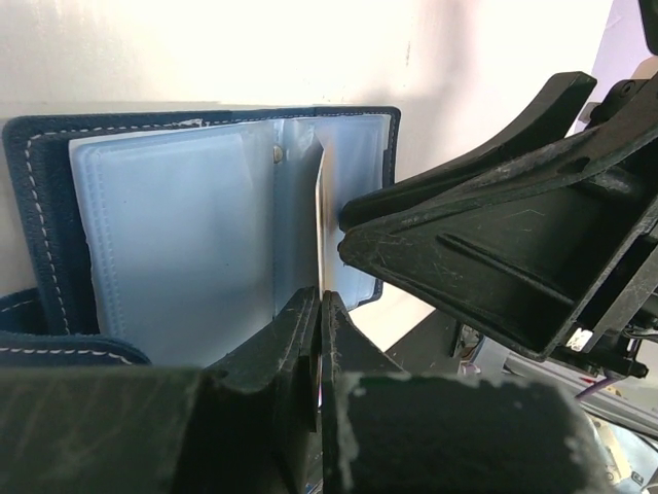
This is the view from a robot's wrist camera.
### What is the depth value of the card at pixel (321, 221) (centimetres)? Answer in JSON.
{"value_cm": 16.1}

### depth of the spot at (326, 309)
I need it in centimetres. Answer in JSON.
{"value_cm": 11.7}

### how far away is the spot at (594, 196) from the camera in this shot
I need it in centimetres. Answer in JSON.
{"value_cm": 12.7}

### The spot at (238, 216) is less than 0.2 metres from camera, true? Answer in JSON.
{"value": true}

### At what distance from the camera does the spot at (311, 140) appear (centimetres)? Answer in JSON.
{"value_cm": 15.0}

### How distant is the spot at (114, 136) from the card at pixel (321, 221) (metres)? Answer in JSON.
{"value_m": 0.082}

